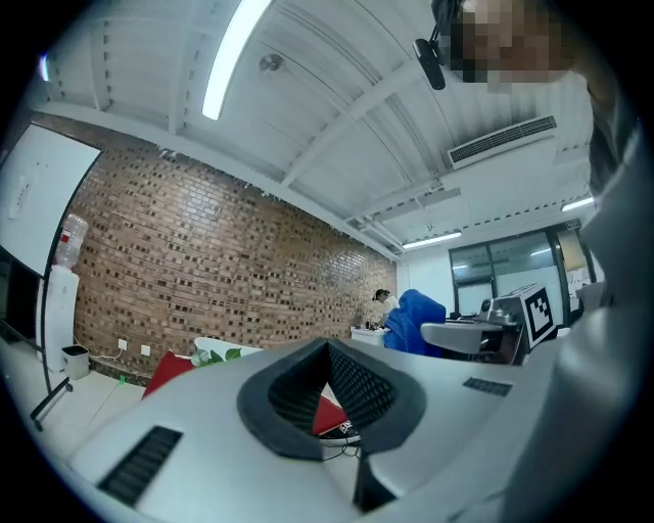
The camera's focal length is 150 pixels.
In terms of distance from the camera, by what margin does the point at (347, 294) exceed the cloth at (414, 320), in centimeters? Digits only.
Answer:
276
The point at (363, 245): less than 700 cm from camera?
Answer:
yes
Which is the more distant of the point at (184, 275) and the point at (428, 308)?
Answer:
point at (184, 275)
